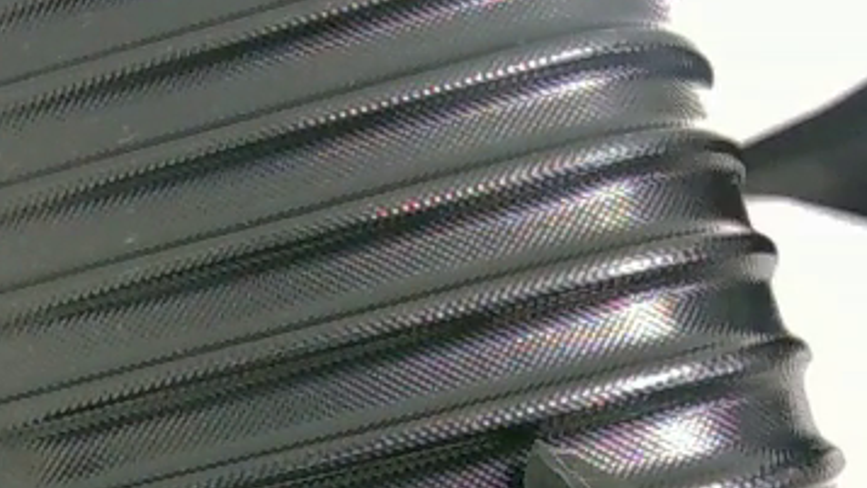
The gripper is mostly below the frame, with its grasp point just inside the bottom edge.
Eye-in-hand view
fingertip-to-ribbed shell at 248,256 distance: 4 centimeters
